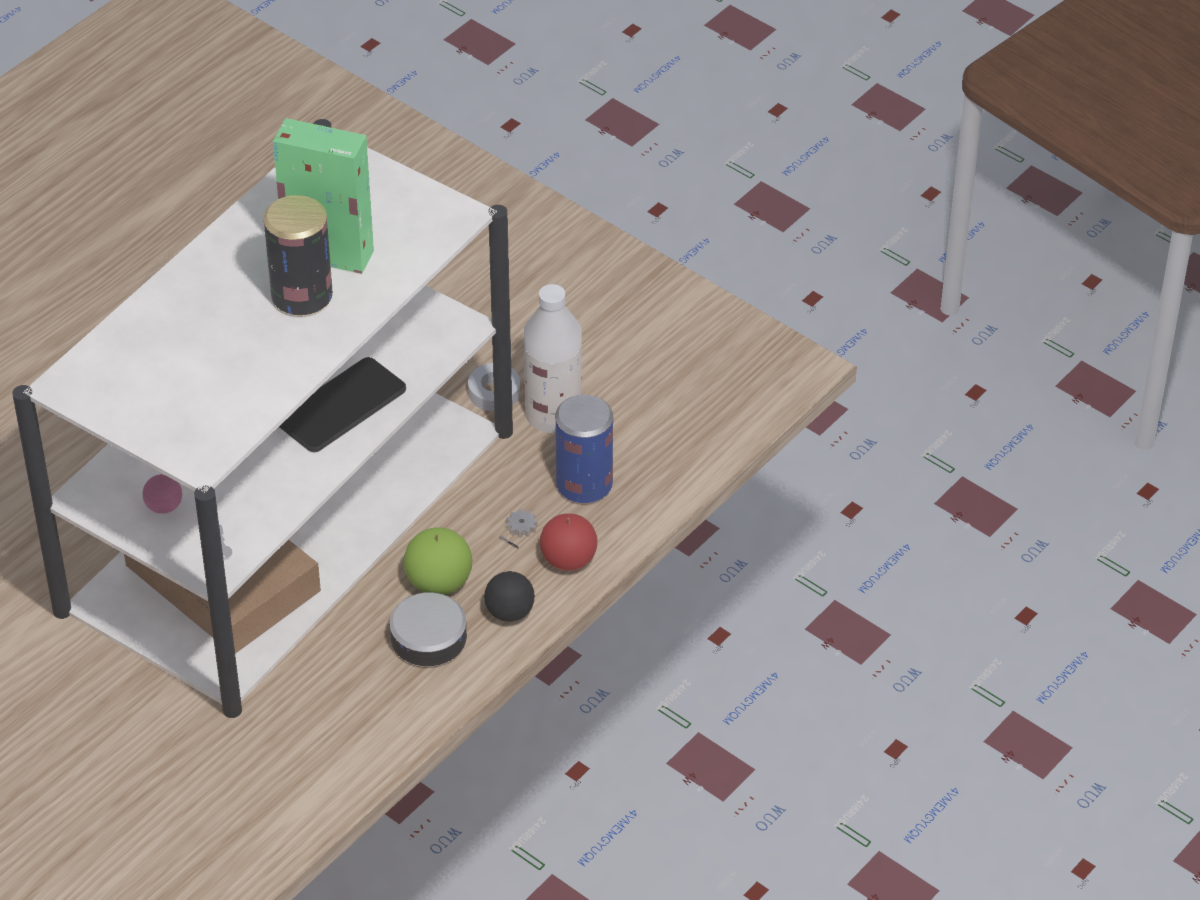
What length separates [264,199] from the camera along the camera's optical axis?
3676mm

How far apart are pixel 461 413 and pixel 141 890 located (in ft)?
2.457

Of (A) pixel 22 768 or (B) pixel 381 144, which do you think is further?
(B) pixel 381 144

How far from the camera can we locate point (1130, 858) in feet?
14.225

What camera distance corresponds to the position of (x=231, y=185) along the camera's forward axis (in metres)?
4.215

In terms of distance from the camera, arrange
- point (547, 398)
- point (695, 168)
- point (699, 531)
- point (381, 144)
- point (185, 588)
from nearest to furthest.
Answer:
point (185, 588) < point (547, 398) < point (381, 144) < point (699, 531) < point (695, 168)

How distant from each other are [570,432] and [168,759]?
584 mm

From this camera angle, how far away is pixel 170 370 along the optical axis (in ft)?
11.479

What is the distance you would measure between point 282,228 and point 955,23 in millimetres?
2243

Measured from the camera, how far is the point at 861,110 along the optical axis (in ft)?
17.446

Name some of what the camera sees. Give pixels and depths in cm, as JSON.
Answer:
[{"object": "can", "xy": [584, 448], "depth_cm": 377.8}, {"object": "ball", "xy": [162, 494], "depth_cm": 356.7}]

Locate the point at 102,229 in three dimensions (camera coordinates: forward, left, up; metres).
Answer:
(4.160, 0.622, 0.276)

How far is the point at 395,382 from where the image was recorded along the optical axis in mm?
3720

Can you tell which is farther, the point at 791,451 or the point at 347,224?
the point at 791,451

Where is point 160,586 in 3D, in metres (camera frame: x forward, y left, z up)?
(3.737, 0.494, -0.153)

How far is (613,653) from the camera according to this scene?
4.565 m

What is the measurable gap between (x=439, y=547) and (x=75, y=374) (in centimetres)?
47.1

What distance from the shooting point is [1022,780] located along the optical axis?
14.503ft
